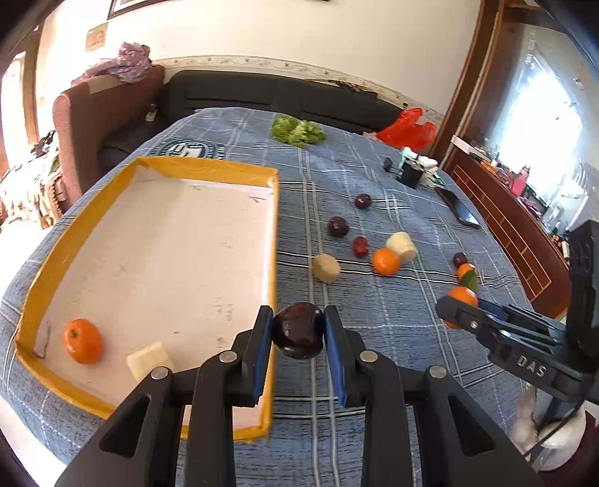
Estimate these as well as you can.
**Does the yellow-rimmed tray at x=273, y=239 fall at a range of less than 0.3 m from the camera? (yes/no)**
yes

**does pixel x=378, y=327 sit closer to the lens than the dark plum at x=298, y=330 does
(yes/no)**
no

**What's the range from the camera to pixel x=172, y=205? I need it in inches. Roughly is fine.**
10

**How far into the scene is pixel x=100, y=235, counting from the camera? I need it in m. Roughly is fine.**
0.20

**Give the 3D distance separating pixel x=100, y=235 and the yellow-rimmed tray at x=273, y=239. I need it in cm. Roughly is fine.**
21

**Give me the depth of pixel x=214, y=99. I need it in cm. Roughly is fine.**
120

